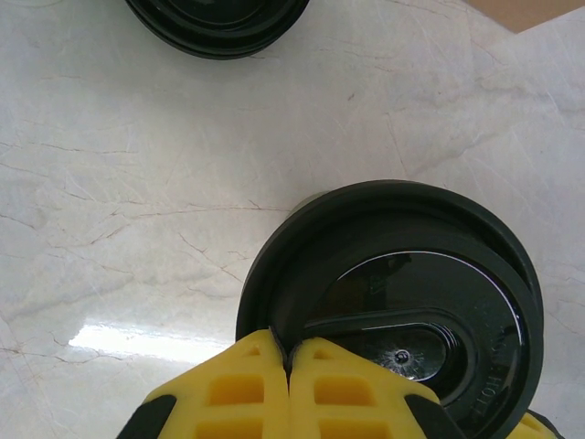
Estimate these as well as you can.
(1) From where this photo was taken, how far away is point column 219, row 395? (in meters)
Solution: 0.070 m
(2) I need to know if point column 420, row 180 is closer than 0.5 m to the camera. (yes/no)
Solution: Yes
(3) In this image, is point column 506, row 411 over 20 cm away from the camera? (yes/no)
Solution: No
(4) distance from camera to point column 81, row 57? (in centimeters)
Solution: 17.2 cm
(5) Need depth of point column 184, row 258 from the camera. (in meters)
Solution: 0.197 m
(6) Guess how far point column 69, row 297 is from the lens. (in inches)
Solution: 7.4 in
